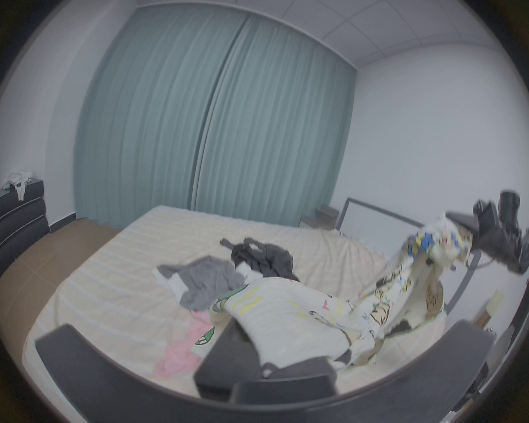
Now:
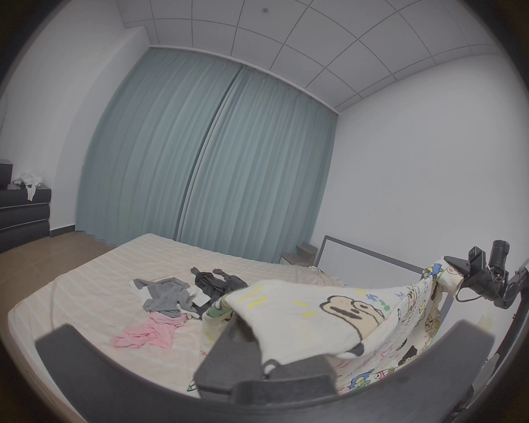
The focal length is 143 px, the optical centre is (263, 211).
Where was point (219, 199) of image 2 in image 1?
[235, 160]
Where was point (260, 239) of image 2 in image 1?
[281, 202]
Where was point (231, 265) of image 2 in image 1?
[259, 232]
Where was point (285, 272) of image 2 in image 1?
[313, 236]
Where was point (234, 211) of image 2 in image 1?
[253, 173]
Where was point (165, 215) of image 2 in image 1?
[175, 184]
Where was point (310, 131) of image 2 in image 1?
[329, 86]
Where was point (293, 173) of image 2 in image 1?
[314, 130]
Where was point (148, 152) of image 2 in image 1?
[147, 115]
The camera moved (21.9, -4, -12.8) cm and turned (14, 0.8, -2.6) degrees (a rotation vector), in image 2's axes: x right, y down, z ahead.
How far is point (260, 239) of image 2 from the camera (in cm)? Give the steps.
In image 1: (281, 202)
Lens distortion: small
Corrected for the turn = (281, 202) rotated by (-14, -0.8, 2.6) degrees = (279, 238)
Shift in x = 279 − 260 = 19 px
Pixels from centre = 279 − 263 = 16 px
Depth = (focal length × move right − pixels from centre × move ahead) ÷ shift = (143 × 21.9 − 16 × (-12.8)) ÷ 19 = (3131.7 − (-204.8)) ÷ 19 = 3336.5 ÷ 19 = 175.6 cm
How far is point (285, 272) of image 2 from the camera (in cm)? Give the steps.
In image 1: (313, 236)
Lens distortion: small
Corrected for the turn = (313, 236) rotated by (-14, -0.8, 2.6) degrees = (313, 277)
Shift in x = 313 − 285 = 28 px
Pixels from centre = 313 − 263 = 50 px
Depth = (focal length × move right − pixels from centre × move ahead) ÷ shift = (143 × 21.9 − 50 × (-12.8)) ÷ 28 = (3131.7 − (-640)) ÷ 28 = 3771.7 ÷ 28 = 134.7 cm
